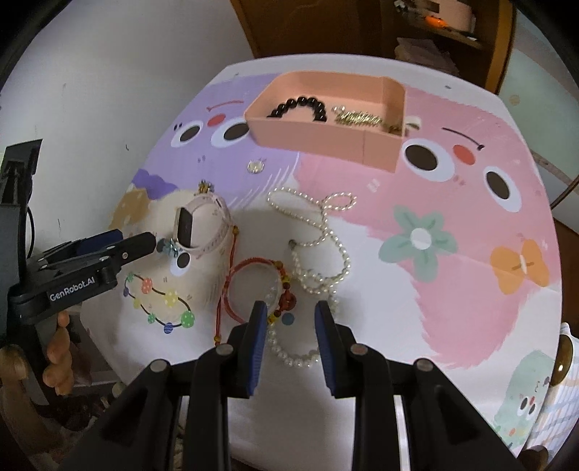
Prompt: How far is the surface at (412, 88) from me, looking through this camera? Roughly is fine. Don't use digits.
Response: two hundred fifty-two millimetres

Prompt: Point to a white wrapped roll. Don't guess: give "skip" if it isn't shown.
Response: skip

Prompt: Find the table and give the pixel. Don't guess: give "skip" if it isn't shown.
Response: (452, 297)

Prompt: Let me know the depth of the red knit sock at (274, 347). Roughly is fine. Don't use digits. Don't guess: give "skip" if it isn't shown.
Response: skip

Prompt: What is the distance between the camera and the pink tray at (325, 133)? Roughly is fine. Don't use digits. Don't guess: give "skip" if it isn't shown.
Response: one hundred ninety-four millimetres

